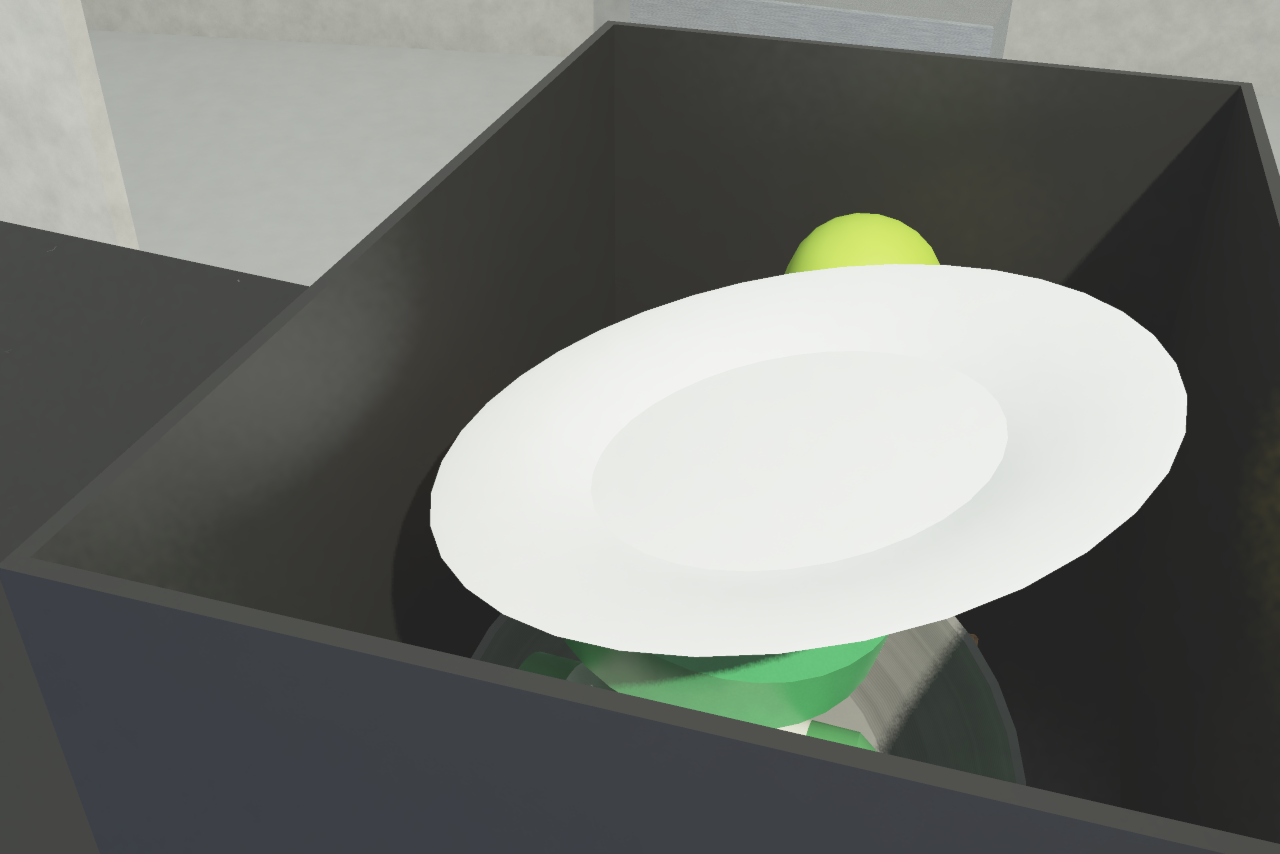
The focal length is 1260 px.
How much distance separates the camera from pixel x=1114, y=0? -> 138.5 inches
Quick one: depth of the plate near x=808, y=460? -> 14.0 inches
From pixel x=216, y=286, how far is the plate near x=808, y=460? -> 22.1 inches
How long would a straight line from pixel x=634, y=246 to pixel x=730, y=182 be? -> 2.3 inches
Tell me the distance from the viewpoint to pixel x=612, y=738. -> 8.6 inches
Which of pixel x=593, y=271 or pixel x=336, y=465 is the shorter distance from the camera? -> pixel x=336, y=465
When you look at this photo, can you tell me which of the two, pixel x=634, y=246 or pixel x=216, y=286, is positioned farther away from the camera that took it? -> pixel x=216, y=286
